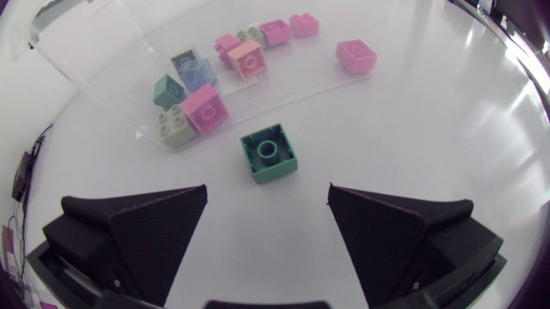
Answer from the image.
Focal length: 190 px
**Question:** Which of the spot at (245,198) and the peach brick at (246,58) is at the greater distance from the camera?
A: the spot at (245,198) B: the peach brick at (246,58)
**Answer:** B: the peach brick at (246,58)

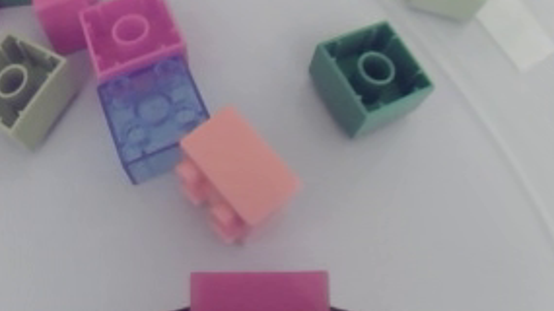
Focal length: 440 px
**Question:** Which of the orange brick at (236,168) and the dark green brick at (370,78) is at the greater distance from the camera?
A: the dark green brick B: the orange brick
**Answer:** A: the dark green brick

